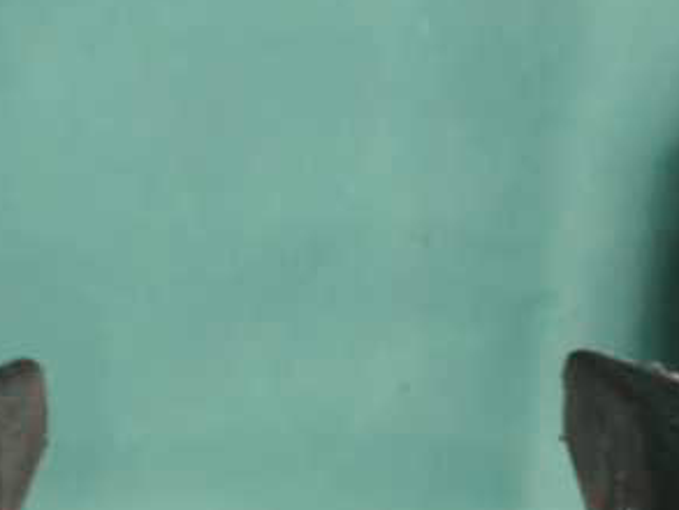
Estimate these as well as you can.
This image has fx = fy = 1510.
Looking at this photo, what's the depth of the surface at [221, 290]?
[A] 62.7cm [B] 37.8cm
[B] 37.8cm
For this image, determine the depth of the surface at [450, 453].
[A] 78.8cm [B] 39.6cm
[B] 39.6cm
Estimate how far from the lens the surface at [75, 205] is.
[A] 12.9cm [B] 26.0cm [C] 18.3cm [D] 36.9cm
[D] 36.9cm
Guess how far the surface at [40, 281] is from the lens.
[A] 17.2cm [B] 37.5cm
[B] 37.5cm
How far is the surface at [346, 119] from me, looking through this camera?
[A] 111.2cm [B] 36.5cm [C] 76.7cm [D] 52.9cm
[B] 36.5cm
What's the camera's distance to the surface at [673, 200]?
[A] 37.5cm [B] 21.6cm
[A] 37.5cm
